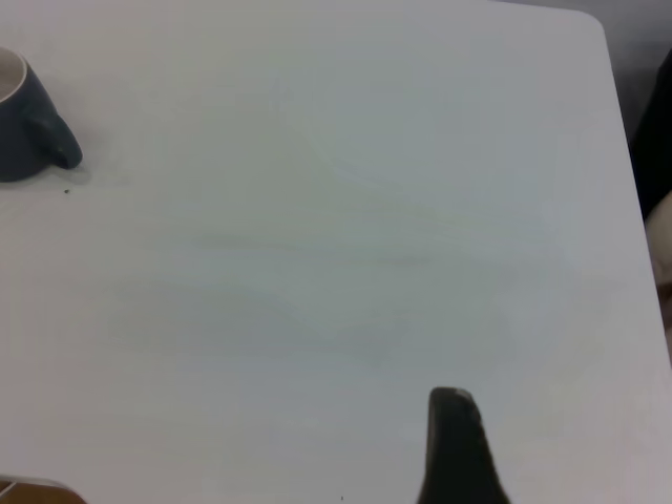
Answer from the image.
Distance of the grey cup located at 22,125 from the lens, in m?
0.515
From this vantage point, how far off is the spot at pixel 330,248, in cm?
54.5
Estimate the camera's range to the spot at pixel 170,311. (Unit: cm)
50.7
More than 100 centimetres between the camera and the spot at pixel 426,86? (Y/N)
N
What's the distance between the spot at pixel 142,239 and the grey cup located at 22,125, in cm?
12.8
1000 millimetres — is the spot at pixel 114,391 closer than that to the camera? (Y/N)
Y
